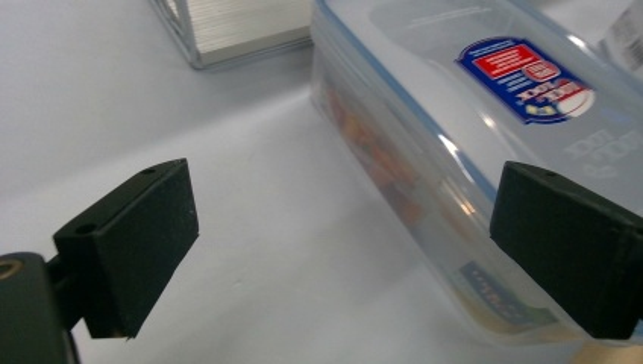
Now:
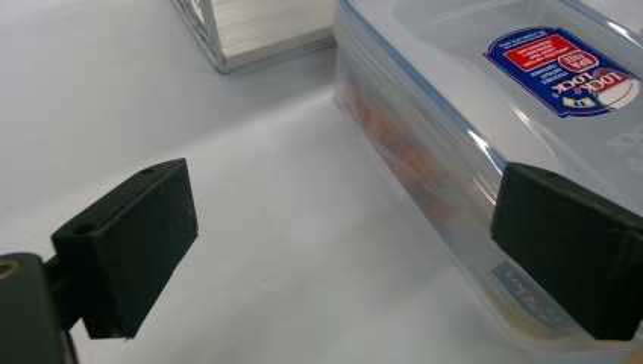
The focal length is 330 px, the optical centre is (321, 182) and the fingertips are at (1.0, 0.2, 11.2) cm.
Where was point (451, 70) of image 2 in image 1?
[424, 75]
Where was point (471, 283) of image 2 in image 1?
[440, 282]
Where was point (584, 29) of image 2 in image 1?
[547, 40]
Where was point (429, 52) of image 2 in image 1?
[404, 56]
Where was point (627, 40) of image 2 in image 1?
[584, 52]
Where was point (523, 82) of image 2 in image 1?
[492, 89]
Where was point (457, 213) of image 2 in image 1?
[427, 214]
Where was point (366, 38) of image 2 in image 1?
[342, 40]
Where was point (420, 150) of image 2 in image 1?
[394, 153]
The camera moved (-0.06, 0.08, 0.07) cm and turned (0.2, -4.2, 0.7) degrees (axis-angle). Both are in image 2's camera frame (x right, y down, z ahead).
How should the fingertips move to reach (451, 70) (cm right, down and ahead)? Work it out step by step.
Same point in image 1: (424, 75)
Lens distortion: small
Without the rotation = (424, 75) rotated by (-0.2, 4.2, -0.7) degrees = (450, 72)
Disparity in y = 72 - 70 = 2 px, too small to triangulate
Depth ≈ 13.9 cm
Right of the camera = (x - centre x) · depth / focal length = (451 - 321) · 13.9 / 330 = 5.5 cm
Down from the camera = (y - centre y) · depth / focal length = (70 - 182) · 13.9 / 330 = -4.7 cm
From the fingertips = (right, down, depth) - fingertips = (5.5, -4.7, 13.9) - (1.0, 0.2, 11.2) = (4.5, -4.9, 2.7) cm
If I closed now, would that point be between the fingertips? no
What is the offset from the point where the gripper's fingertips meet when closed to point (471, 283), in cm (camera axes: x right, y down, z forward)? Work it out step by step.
Same point in image 1: (440, 282)
Lens distortion: small
Without the rotation = (440, 282) rotated by (-0.2, 4.2, -0.7) degrees = (470, 285)
Disparity in y = 285 - 283 = 2 px, too small to triangulate
Depth ≈ 15.9 cm
Right of the camera = (x - centre x) · depth / focal length = (471 - 321) · 15.9 / 330 = 7.2 cm
Down from the camera = (y - centre y) · depth / focal length = (283 - 182) · 15.9 / 330 = 4.9 cm
From the fingertips = (right, down, depth) - fingertips = (7.2, 4.9, 15.9) - (1.0, 0.2, 11.2) = (6.2, 4.7, 4.7) cm
If I closed now, would that point be between the fingertips? no
